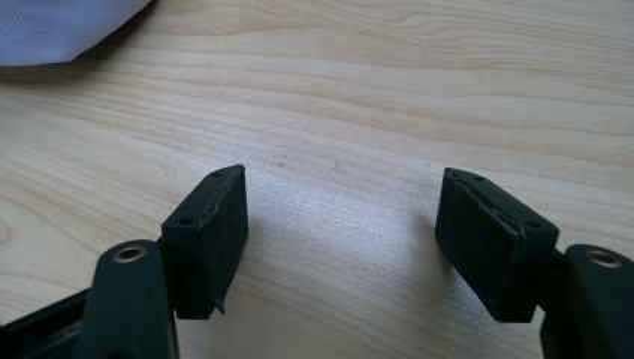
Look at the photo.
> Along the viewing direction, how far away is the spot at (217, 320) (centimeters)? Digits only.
9.2
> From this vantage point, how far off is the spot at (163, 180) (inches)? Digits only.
4.5
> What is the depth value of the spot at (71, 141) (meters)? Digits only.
0.122
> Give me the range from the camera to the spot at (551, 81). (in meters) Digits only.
0.139
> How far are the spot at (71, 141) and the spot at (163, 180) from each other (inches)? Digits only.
1.7
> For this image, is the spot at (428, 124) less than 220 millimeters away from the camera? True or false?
true
